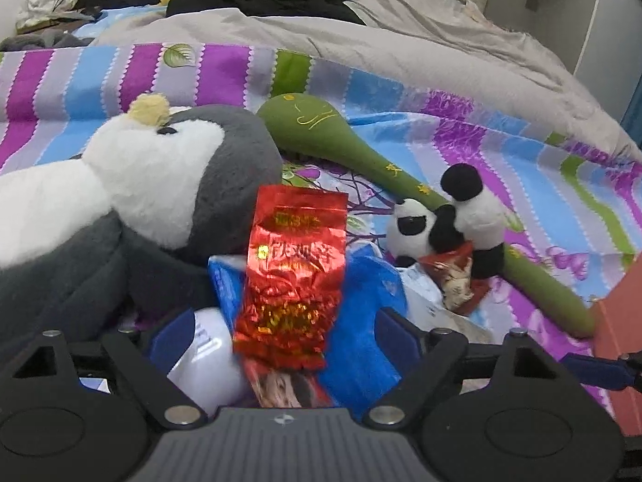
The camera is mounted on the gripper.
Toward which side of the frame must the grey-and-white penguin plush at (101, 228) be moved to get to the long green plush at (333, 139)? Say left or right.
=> Right.
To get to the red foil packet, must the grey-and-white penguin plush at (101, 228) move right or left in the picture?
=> Right.
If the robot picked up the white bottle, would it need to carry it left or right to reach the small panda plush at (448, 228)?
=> Right.
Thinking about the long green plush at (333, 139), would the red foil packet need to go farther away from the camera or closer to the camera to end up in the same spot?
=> Farther.
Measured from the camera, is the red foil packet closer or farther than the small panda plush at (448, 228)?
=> Closer.
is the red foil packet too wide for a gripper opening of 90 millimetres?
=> No.
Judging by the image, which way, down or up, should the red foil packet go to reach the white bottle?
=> Down.
